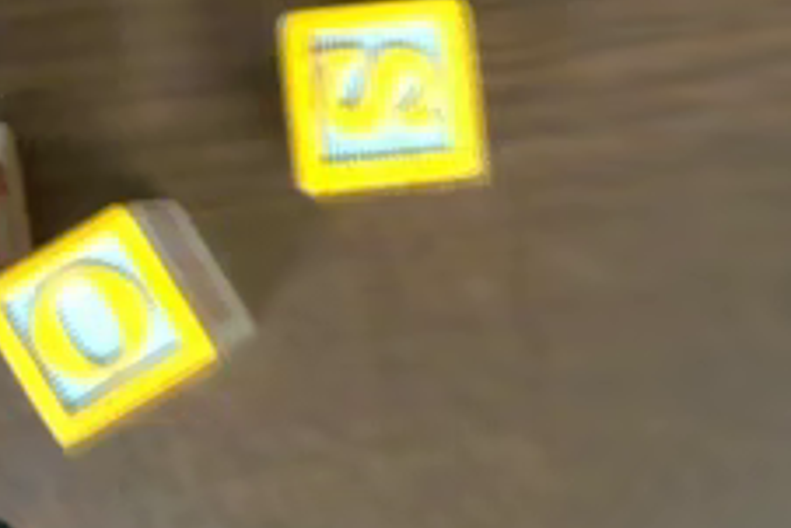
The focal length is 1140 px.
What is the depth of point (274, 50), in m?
0.223
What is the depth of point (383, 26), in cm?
19.2
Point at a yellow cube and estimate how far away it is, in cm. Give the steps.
Location: (376, 61)
Opposite edges: (289, 106), (477, 85)
Apparent size = √((477 − 289)² + (106 − 85)²) = 189 px
Actual size ≈ 3.2 cm
Depth = focal length × actual size / apparent size = 1140 × 3.2 / 189 = 19.3 cm
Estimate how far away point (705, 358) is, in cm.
22.7
